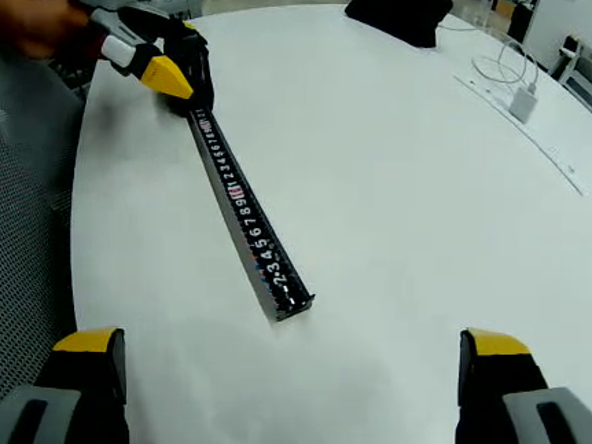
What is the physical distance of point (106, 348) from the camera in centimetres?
8.0

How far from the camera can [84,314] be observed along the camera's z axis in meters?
0.162

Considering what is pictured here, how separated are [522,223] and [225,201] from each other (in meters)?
0.288

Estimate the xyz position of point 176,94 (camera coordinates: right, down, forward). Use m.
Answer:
(-0.103, -0.109, 0.219)

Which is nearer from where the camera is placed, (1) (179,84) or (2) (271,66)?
(1) (179,84)

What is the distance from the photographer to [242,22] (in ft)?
1.598

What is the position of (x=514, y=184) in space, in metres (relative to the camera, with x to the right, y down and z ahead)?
(0.252, -0.036, 0.266)

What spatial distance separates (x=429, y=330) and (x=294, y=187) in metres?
0.154

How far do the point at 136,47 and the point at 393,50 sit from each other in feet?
1.450

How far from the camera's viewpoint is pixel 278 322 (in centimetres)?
17.7

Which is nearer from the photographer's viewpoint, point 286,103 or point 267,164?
point 267,164

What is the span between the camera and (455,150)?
288 mm

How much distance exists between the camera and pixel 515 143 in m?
0.314

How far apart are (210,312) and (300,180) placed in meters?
0.130

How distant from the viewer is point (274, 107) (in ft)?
1.004

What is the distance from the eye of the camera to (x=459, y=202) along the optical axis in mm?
244

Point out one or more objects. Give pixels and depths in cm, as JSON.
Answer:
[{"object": "blade", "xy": [253, 224], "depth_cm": 20.4}]

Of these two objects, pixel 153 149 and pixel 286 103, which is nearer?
pixel 153 149
